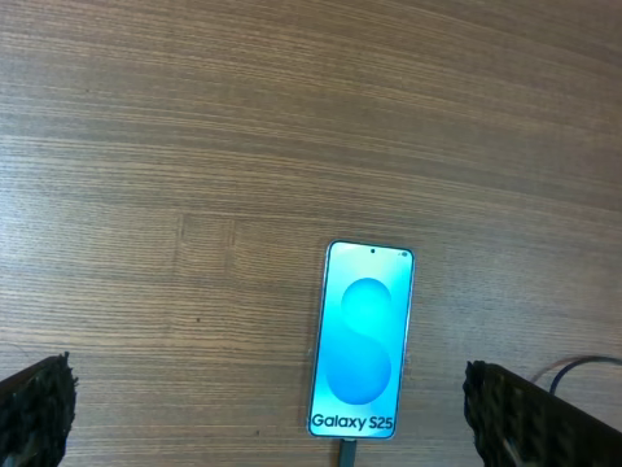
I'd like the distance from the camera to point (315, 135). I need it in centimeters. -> Estimated at 32.1 centimeters.
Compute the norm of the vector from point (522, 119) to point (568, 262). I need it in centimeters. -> Somewhere around 13.1 centimeters.
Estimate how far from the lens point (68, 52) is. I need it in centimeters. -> Close to 27.3 centimeters.
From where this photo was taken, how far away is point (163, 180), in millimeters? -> Approximately 289 millimeters.
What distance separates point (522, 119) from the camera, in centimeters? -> Maybe 37.4 centimeters.
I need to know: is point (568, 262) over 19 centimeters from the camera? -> yes
